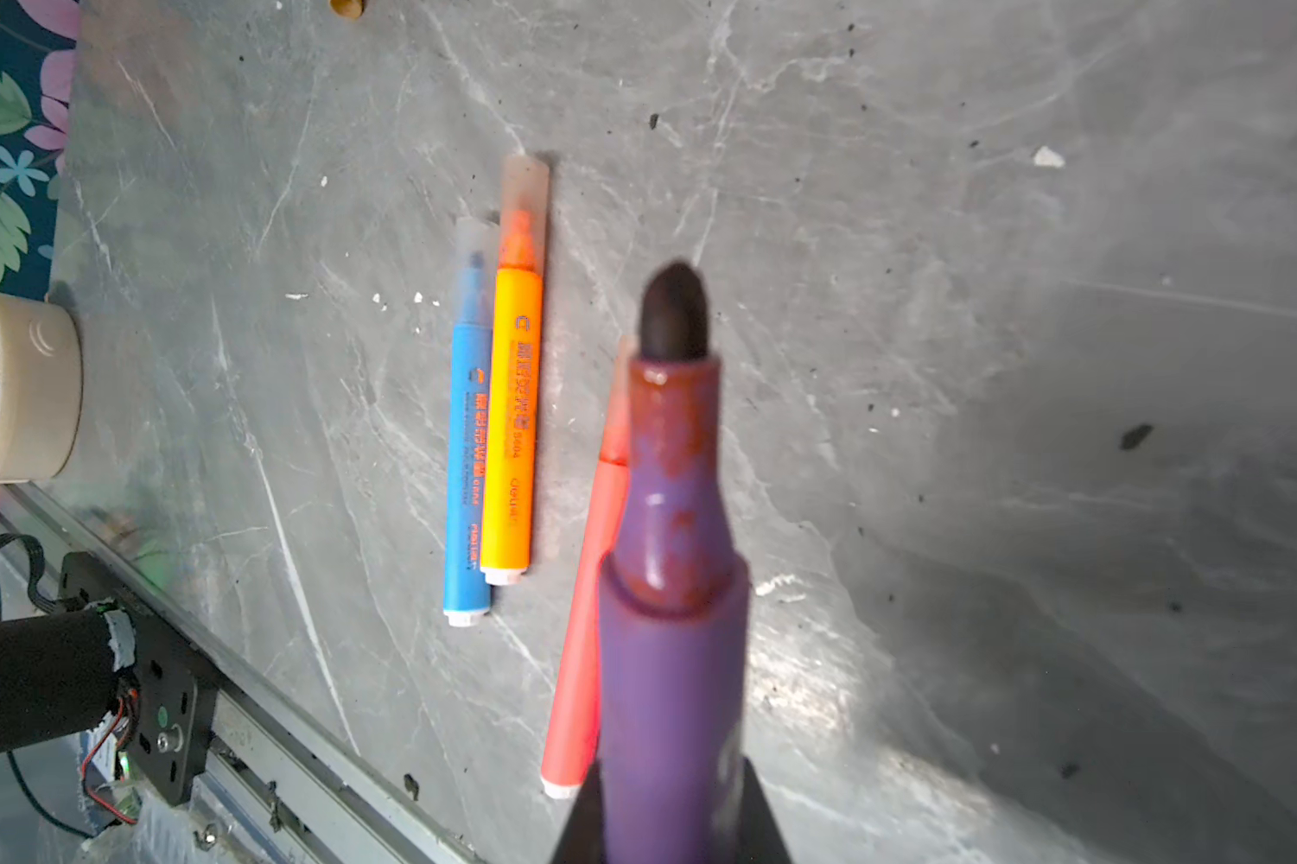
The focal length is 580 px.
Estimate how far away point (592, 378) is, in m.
0.191
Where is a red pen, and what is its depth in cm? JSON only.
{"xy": [571, 734], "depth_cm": 17.6}
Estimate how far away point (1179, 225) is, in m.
0.119
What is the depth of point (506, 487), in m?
0.193
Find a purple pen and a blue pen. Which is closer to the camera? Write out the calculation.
Purple pen: pixel (664, 759), depth: about 5.5 cm
Blue pen: pixel (480, 238), depth: about 20.4 cm
Comparison: 5.5 < 20.4
Closer to the camera: purple pen
